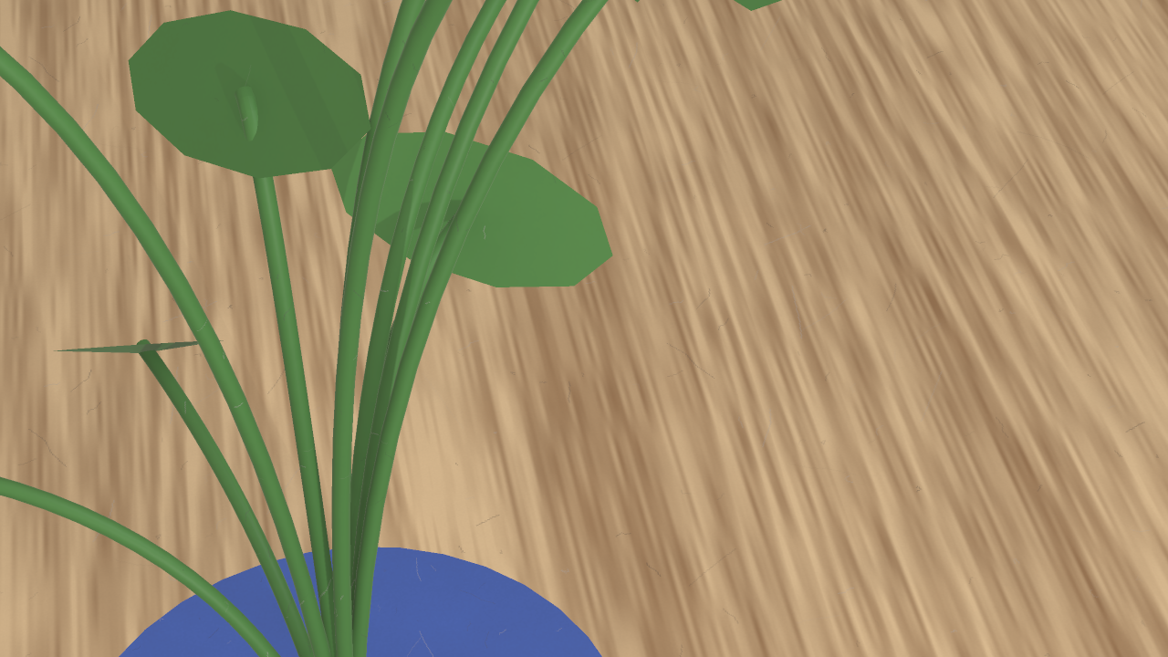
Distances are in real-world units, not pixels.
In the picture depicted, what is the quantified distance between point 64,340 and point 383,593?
1.012ft

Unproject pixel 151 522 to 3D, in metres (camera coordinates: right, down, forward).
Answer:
(-0.154, 0.069, 0.765)

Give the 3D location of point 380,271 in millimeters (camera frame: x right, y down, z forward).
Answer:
(-82, -23, 865)

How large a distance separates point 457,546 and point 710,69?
0.302 m

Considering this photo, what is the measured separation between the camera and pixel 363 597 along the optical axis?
49.3 centimetres

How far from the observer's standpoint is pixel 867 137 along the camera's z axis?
0.928 meters

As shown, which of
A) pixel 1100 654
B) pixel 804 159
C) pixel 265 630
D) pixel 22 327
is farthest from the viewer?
pixel 804 159

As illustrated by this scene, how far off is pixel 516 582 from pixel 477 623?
0.056 ft

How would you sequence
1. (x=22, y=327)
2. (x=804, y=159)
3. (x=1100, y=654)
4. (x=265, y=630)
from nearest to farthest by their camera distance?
(x=265, y=630) → (x=1100, y=654) → (x=22, y=327) → (x=804, y=159)

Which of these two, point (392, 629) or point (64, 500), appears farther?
point (392, 629)

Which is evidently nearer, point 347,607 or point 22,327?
point 347,607

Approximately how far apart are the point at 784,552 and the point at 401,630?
22.3 centimetres

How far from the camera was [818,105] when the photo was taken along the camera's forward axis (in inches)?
37.23

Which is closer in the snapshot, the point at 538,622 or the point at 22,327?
the point at 538,622

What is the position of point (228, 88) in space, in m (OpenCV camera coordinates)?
(-0.071, -0.048, 0.429)

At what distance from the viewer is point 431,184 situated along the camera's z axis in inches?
19.18

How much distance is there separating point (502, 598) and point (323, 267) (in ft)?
1.054

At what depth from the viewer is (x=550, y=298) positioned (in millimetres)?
852

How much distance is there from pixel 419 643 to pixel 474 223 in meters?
0.130

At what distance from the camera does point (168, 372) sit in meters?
0.546

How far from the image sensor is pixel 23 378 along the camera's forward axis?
0.820 m

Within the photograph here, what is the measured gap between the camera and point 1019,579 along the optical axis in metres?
0.743

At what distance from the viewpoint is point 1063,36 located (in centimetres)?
98.4
